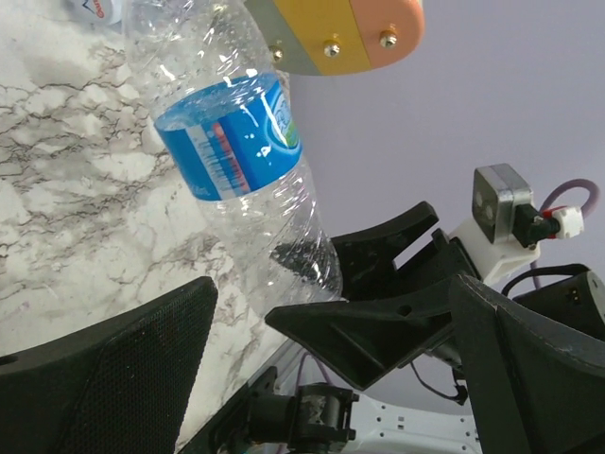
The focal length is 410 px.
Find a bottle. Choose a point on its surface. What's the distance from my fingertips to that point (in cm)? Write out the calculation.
Where the fingertips would meet: pixel (330, 283), depth ≈ 14.9 cm
Bottle: pixel (198, 52), depth ≈ 16.9 cm
Ahead = object depth − fingertip depth = 16.9 − 14.9 = 2.0 cm
Right of the fingertips ≈ -5.6 cm
Down from the fingertips ≈ -9.3 cm
Total distance = √(ahead² + right² + down²) = √(2.0² + (-5.6)² + (-9.3)²) = 11.0 cm
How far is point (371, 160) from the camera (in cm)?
80.7
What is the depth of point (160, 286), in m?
0.399
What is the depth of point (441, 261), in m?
0.279
